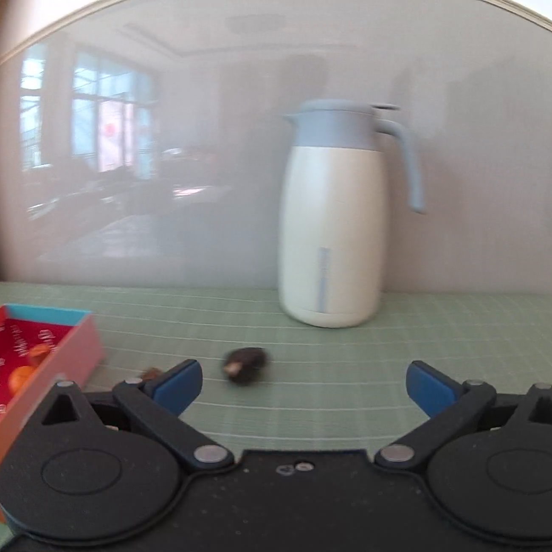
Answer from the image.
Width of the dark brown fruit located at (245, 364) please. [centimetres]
Around 3.8 cm

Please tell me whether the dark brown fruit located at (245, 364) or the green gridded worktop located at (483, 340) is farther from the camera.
The green gridded worktop

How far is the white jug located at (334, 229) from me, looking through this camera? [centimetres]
Around 32.0 cm

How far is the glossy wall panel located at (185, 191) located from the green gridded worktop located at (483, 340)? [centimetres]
Around 45.2 cm

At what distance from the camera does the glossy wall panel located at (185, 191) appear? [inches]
Around 16.8 in

